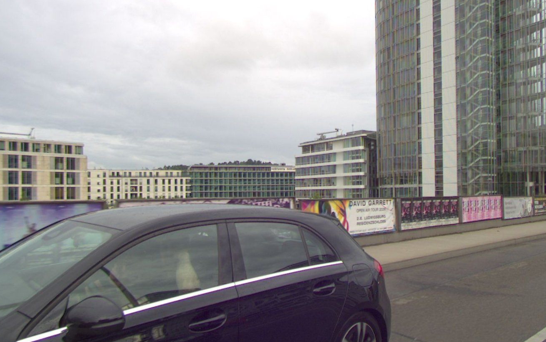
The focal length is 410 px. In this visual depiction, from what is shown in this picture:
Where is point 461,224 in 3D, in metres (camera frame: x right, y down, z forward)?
(6.86, 1.77, 14.00)

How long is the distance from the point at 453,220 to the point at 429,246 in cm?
382

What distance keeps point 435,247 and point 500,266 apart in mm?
1890

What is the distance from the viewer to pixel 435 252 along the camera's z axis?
917cm

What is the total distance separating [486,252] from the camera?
10.1 metres

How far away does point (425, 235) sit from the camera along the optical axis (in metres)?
12.2

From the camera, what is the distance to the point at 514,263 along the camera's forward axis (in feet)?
27.7

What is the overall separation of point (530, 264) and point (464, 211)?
573 cm

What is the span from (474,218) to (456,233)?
1.89 metres

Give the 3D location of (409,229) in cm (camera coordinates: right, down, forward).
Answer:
(427, 161, 1173)

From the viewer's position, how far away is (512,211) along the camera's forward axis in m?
16.9

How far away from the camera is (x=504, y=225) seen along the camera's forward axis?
15877mm

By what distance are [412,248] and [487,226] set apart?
752 centimetres

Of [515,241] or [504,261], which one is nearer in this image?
[504,261]

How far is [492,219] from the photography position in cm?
1576

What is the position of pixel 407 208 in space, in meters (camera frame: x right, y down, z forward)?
(4.14, 1.02, 11.56)

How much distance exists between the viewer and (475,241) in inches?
437

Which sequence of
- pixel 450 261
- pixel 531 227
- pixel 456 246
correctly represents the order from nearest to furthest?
pixel 450 261 → pixel 456 246 → pixel 531 227

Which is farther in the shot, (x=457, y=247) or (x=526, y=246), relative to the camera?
(x=526, y=246)

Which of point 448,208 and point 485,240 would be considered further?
point 448,208

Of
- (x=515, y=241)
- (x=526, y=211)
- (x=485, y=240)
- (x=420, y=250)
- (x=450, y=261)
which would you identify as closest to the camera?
(x=450, y=261)

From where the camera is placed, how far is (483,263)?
339 inches

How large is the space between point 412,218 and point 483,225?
5.13m
